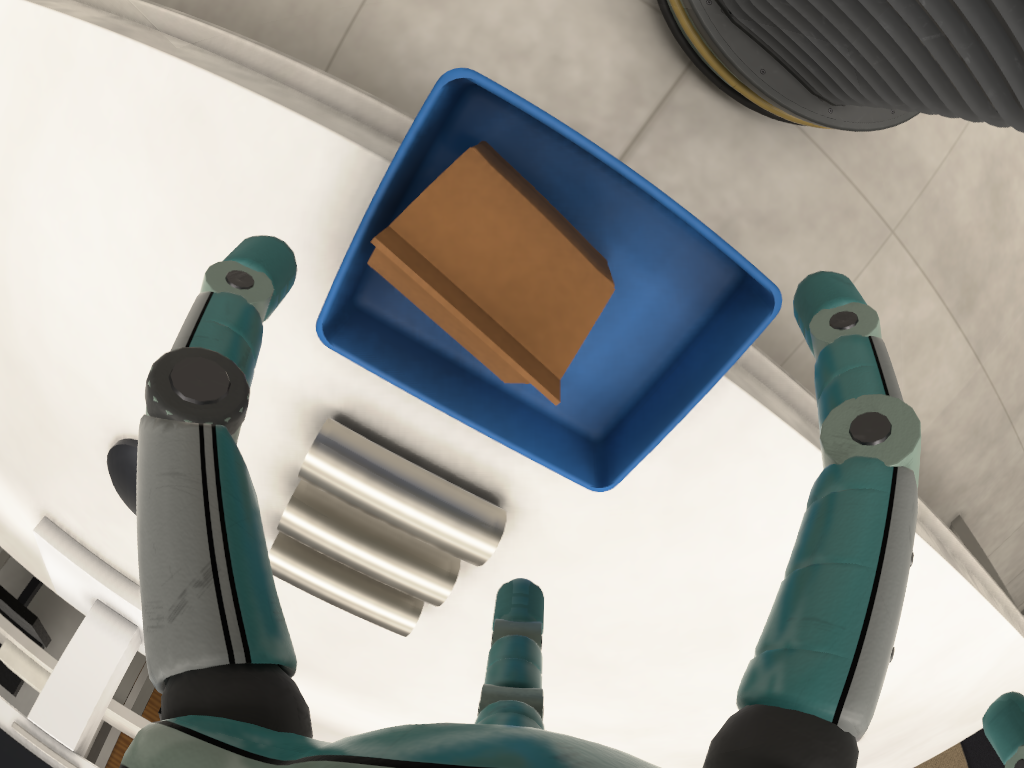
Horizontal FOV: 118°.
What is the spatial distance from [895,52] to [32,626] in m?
3.603

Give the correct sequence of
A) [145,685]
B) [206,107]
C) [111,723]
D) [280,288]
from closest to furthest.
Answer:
1. [280,288]
2. [206,107]
3. [111,723]
4. [145,685]

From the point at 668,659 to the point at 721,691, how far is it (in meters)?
0.127

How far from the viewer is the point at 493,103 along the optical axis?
187 mm

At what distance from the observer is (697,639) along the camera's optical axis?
387mm

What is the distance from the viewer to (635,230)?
8.31 inches

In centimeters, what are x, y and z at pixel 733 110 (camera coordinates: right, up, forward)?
(42.9, 52.9, 79.5)

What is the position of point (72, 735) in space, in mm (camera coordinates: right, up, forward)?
(-502, -402, 301)

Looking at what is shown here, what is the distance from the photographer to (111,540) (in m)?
0.407

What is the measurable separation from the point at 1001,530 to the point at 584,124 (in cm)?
236.0

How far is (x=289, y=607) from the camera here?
41.1cm

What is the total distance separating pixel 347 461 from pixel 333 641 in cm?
29.8

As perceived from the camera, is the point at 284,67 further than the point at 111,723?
No

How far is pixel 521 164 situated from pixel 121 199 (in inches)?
9.35

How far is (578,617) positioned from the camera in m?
0.372

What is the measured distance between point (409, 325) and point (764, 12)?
1.936 feet

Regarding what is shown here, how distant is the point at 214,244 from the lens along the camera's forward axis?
231mm

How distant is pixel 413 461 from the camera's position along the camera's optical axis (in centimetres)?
29.6

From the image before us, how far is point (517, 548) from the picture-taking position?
0.331 m

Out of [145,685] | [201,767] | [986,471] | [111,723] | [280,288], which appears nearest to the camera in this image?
[201,767]

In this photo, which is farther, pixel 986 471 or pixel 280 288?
pixel 986 471

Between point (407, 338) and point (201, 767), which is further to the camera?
point (407, 338)

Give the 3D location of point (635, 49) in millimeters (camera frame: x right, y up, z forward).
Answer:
(229, 621, 758)
